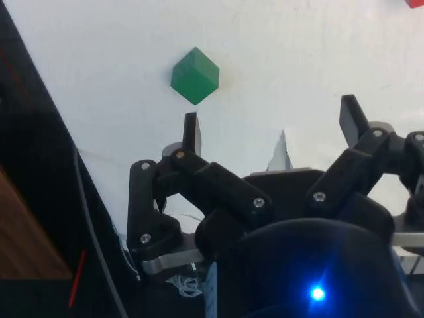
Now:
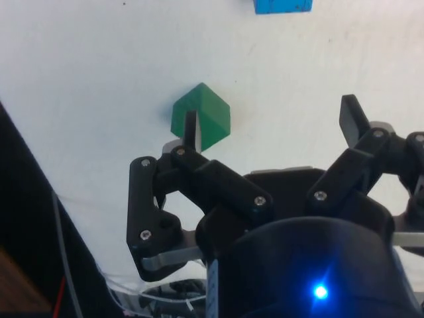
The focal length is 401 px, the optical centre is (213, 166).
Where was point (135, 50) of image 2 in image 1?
[141, 19]
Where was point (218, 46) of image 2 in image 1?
[207, 14]
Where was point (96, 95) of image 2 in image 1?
[111, 59]
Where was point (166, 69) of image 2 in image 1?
[166, 35]
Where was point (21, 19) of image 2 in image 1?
out of view
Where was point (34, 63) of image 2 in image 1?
[62, 32]
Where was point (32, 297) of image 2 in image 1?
[55, 262]
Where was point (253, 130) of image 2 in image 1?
[240, 91]
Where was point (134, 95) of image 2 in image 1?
[141, 58]
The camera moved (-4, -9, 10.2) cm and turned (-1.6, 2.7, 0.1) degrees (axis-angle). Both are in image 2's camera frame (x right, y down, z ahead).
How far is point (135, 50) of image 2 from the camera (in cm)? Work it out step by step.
In image 1: (141, 19)
Lens distortion: small
With the camera's turn undone = (141, 19) rotated by (1.6, -2.7, -0.1) degrees = (120, 5)
Parallax in y = 5 - 50 = -45 px
Pixels from centre = 5 - 166 = -161 px
Depth = (focal length * move down - pixels from centre * move ahead) / parallax = (401 * (-9) - (-161) * 10.2) / (-45) = (-3609 - (-1642.2)) / (-45) = -1966.8 / (-45) = 43.7 cm
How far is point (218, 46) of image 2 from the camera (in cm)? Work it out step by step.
In image 1: (207, 14)
Lens distortion: small
With the camera's turn undone = (207, 14) rotated by (1.6, -2.7, -0.1) degrees = (188, 1)
Parallax in y = 1 - 46 = -45 px
Pixels from centre = 1 - 166 = -165 px
Depth = (focal length * move down - pixels from centre * move ahead) / parallax = (401 * (-9) - (-165) * 10.2) / (-45) = (-3609 - (-1683)) / (-45) = -1926 / (-45) = 42.8 cm
